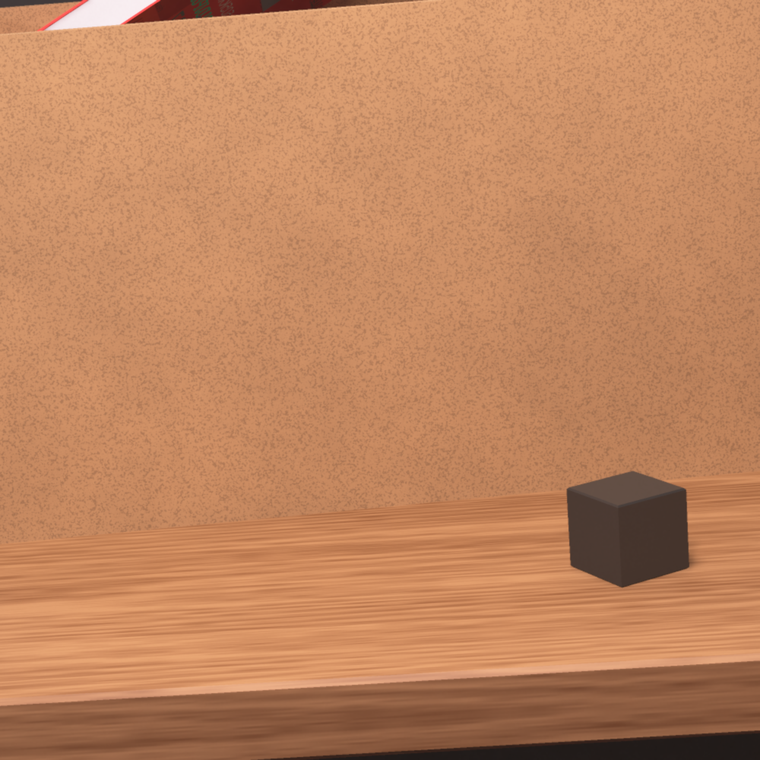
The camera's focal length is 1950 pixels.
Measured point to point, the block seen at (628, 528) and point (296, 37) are 25.1 centimetres apart.
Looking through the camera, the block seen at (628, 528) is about 74.4 centimetres away.
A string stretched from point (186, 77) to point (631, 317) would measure 22.1 centimetres.
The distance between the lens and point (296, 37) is 81.9 centimetres.
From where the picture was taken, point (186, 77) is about 81.9 centimetres away.
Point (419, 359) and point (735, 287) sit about 14.3 centimetres from each other.
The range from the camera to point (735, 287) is 86.1 centimetres.
